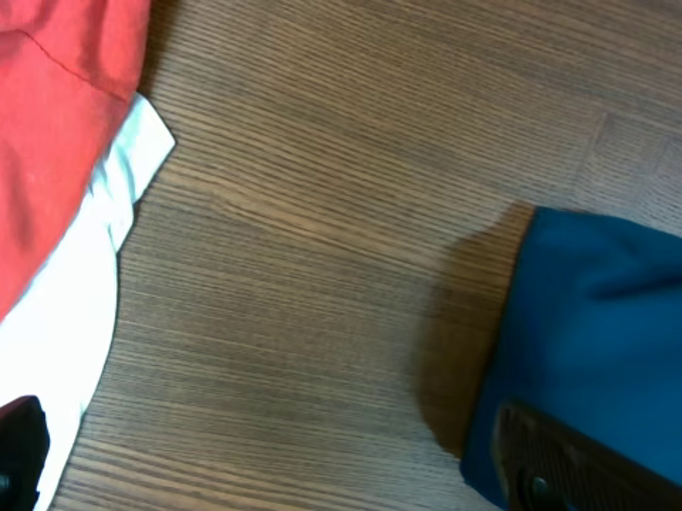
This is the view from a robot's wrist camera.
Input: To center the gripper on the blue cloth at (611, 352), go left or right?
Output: Right
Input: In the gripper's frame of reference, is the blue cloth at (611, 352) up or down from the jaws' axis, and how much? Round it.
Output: Down by 7 cm
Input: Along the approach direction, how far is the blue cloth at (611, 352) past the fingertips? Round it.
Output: 11 cm
